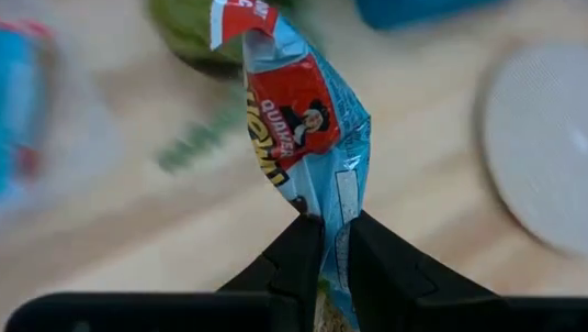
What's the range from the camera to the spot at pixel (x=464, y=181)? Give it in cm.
~30.0 cm

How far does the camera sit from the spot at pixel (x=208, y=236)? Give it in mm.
~261 mm

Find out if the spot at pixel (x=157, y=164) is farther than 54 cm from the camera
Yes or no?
no

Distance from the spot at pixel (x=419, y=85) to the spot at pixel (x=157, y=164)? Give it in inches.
~9.0 in

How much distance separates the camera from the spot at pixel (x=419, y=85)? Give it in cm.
~31.1 cm

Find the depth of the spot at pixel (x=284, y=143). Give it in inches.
~3.6 in

